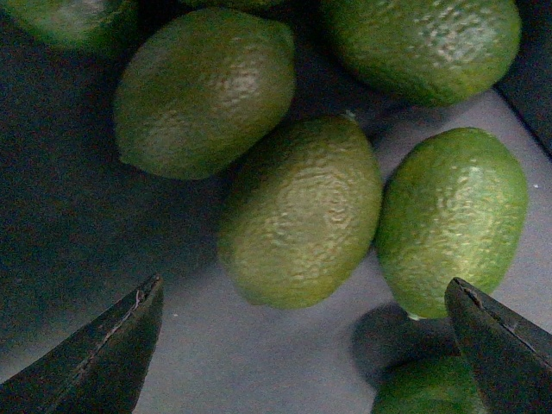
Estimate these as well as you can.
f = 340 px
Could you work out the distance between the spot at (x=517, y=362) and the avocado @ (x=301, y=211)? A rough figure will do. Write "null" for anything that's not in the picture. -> 8 cm.
